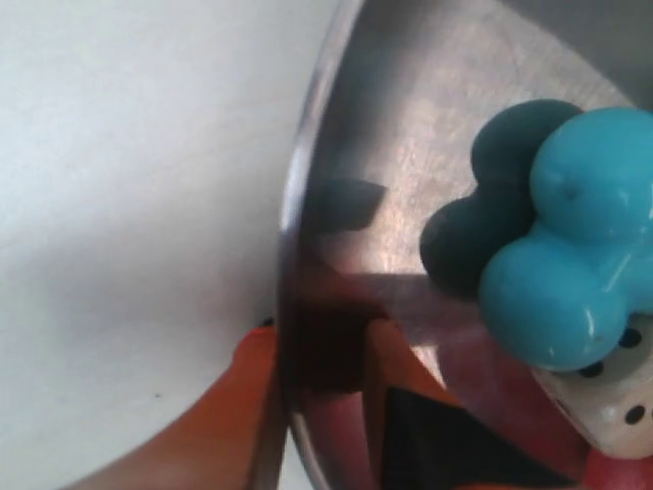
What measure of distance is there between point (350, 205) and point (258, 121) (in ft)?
0.093

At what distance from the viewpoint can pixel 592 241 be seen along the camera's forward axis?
0.354 feet

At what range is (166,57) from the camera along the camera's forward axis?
10.2cm

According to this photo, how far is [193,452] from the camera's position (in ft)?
0.216

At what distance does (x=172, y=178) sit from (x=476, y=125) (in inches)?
2.86

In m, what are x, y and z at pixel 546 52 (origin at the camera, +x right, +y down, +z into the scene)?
(0.054, -0.041, 0.122)

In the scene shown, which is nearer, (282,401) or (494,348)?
(282,401)

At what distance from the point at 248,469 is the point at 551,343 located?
7.4cm

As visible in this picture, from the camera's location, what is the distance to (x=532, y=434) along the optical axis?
0.147 metres

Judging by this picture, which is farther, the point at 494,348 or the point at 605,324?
the point at 494,348

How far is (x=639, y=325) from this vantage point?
0.124 m

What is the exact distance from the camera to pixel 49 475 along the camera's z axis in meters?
0.125

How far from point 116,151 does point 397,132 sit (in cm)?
6.2

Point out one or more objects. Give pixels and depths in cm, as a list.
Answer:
- white die [617, 407]: 12.3 cm
- bone [571, 246]: 11.1 cm

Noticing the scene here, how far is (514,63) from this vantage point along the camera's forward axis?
0.120 metres

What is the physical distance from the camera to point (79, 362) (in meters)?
0.118

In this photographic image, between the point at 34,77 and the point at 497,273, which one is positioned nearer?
the point at 34,77

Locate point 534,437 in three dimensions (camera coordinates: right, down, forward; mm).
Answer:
(61, 62, 147)
